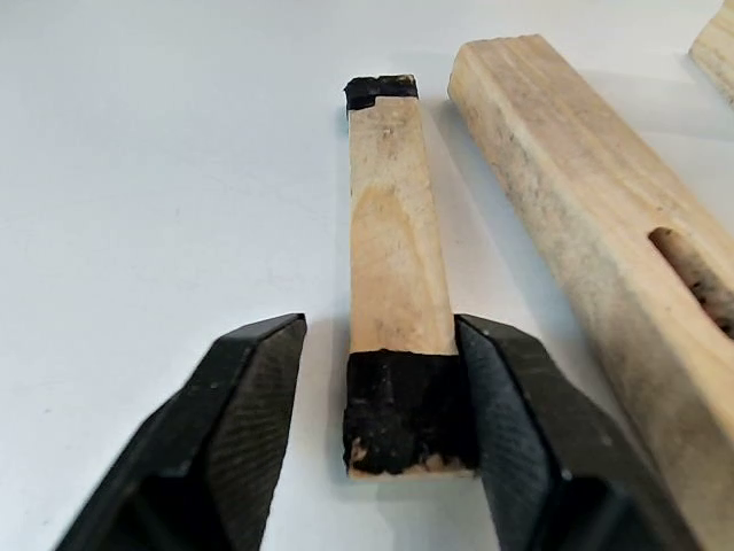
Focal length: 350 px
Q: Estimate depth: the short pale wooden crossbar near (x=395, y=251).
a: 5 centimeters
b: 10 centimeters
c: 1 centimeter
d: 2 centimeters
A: b
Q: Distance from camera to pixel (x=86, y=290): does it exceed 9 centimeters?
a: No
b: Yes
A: b
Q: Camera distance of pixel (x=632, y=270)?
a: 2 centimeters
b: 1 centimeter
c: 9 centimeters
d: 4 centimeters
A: c
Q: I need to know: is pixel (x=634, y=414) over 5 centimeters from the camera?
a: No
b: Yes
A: b
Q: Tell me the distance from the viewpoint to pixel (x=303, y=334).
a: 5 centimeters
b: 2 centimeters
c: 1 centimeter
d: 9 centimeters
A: d
